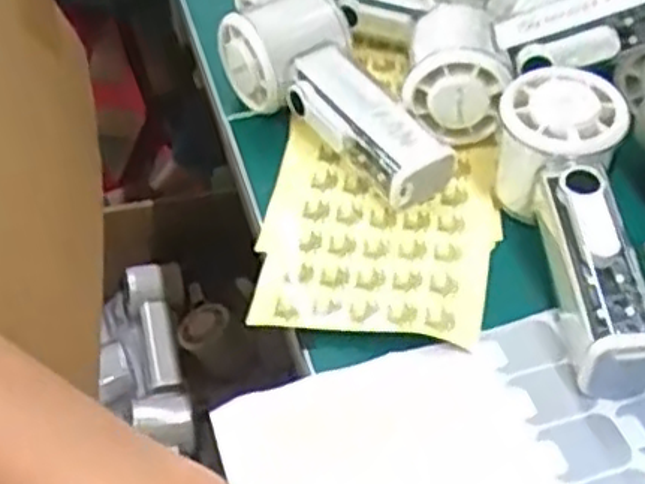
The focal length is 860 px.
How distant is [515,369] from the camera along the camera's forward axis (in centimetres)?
36.4

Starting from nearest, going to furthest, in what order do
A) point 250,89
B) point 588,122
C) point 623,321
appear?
point 623,321 < point 588,122 < point 250,89

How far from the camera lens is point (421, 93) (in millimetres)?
445

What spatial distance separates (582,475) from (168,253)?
66.9 cm

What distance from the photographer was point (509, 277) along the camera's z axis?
0.398 metres

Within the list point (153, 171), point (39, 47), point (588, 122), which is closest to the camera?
point (588, 122)

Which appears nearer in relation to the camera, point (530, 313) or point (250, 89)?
point (530, 313)

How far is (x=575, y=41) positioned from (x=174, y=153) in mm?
1007

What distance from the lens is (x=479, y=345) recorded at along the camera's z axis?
373mm

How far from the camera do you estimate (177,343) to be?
3.017ft

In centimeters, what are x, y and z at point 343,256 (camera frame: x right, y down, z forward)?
(1.0, 0.7, 41.1)

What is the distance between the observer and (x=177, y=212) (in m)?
0.911

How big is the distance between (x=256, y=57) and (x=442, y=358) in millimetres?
193

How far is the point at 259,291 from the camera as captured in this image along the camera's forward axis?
39.8cm

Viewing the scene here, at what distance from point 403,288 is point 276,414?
0.081 metres

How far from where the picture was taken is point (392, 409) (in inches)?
14.06

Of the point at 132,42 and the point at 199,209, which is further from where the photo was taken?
the point at 132,42

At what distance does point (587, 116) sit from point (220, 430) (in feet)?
0.700

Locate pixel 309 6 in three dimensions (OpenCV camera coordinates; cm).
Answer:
(-0.7, -12.9, 47.3)

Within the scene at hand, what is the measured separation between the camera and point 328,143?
452mm

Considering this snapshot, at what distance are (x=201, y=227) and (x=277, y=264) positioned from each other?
0.513 m

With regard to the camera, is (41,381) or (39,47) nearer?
(41,381)

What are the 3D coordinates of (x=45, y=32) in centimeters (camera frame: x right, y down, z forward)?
(-20.8, -15.7, 64.5)
